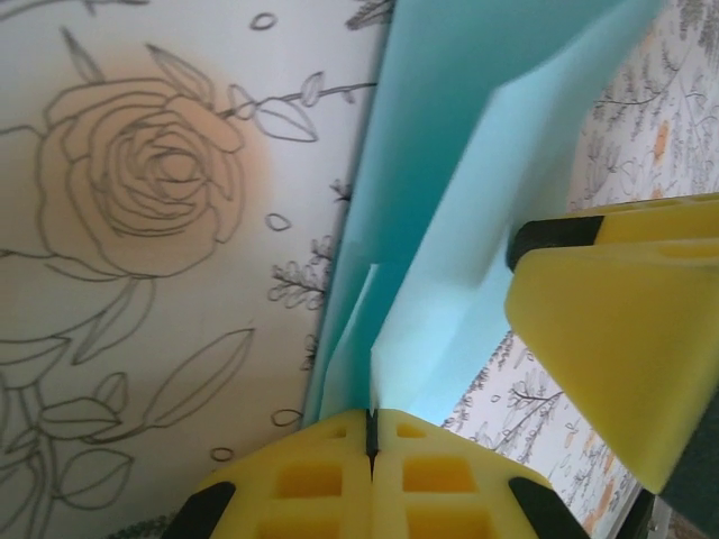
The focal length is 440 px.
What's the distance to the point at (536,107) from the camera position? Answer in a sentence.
From the viewpoint of this photo, the point at (536,107) is 121mm away.
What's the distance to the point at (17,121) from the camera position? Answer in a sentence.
From the viewpoint of this photo, the point at (17,121) is 47mm away.
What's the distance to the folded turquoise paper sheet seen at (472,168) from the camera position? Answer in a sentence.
From the viewpoint of this photo, the folded turquoise paper sheet seen at (472,168) is 105mm away.
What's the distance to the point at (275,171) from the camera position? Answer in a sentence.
From the viewpoint of this photo, the point at (275,171) is 71mm away.
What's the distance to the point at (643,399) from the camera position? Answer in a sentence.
From the viewpoint of this photo, the point at (643,399) is 64mm away.
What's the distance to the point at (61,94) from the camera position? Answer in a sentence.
From the viewpoint of this photo, the point at (61,94) is 49mm away.
